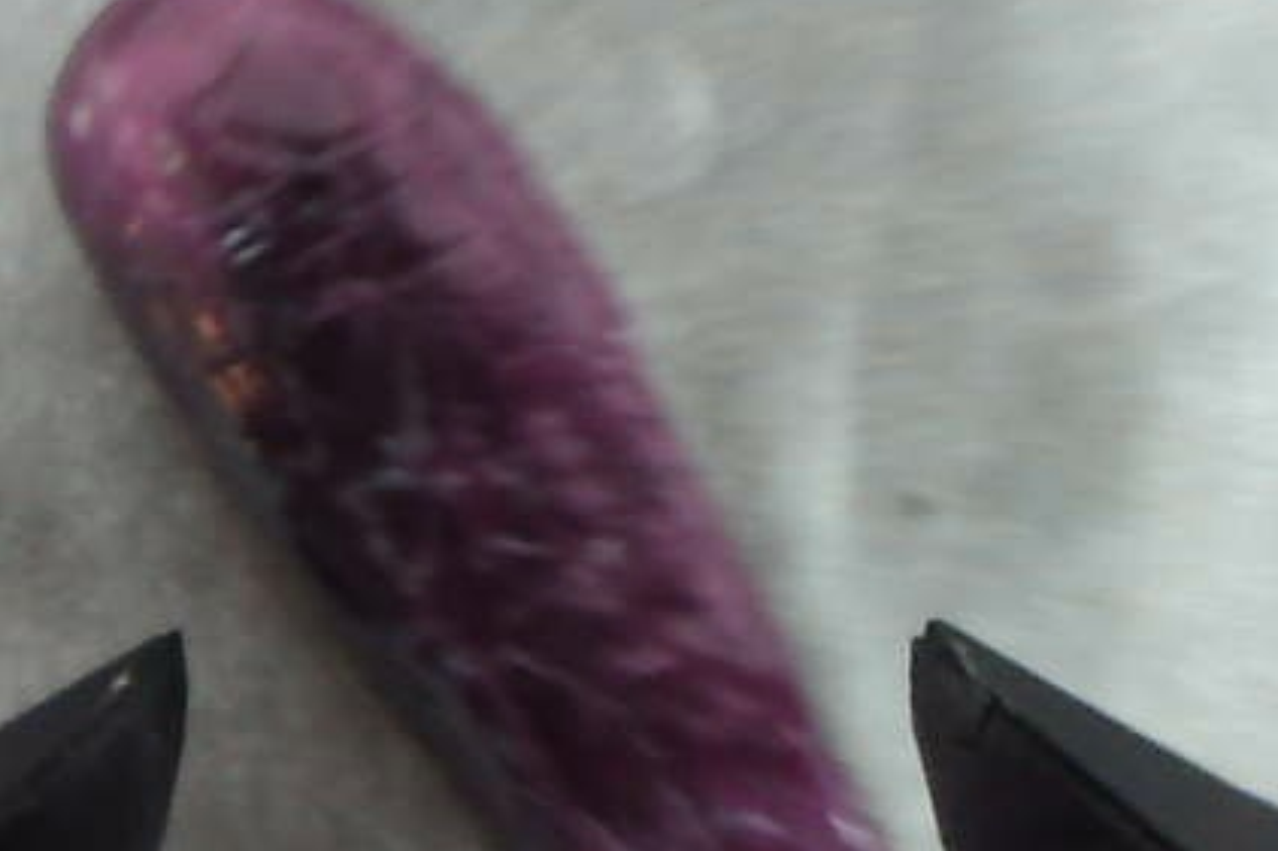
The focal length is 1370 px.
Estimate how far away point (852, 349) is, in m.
0.180
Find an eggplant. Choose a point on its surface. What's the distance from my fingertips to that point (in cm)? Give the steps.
Where the fingertips would meet: at (551, 674), depth ≈ 13.3 cm
Eggplant: at (470, 546), depth ≈ 13.0 cm
Ahead = object depth - fingertip depth = 13.0 - 13.3 = -0.3 cm
Right of the fingertips ≈ -0.8 cm
Down from the fingertips ≈ -1.3 cm
Straight-line distance = √(ahead² + right² + down²) = √((-0.3)² + (-0.8)² + (-1.3)²) = 1.6 cm
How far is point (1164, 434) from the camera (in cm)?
19.2
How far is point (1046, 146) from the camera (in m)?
0.191
